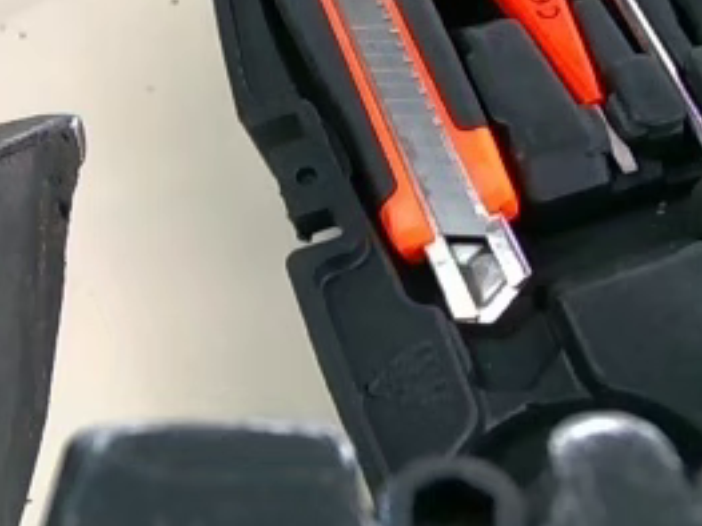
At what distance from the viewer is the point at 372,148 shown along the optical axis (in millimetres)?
232

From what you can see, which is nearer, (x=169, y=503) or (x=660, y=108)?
(x=169, y=503)

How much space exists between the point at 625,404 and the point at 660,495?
16.0cm

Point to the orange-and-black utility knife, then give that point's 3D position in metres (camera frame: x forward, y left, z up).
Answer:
[388, 78], at (0.238, -0.009, 0.042)

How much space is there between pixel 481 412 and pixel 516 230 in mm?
46

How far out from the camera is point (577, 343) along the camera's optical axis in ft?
0.692

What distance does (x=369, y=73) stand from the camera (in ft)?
0.783

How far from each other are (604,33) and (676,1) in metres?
0.021

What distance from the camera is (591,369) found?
0.682 ft

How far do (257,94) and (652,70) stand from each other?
9.1cm

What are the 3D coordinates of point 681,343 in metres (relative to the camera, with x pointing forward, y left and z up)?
(0.207, -0.063, -0.015)

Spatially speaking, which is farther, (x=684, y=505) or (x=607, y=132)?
(x=607, y=132)

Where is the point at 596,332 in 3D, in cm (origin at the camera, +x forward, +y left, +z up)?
(21.0, -4.8, -1.3)

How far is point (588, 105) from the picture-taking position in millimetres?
239

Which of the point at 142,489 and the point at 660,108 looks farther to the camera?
the point at 660,108

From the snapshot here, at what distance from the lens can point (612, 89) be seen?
24.1 cm

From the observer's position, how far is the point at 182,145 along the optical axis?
0.908 ft

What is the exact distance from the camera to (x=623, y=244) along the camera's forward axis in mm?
232
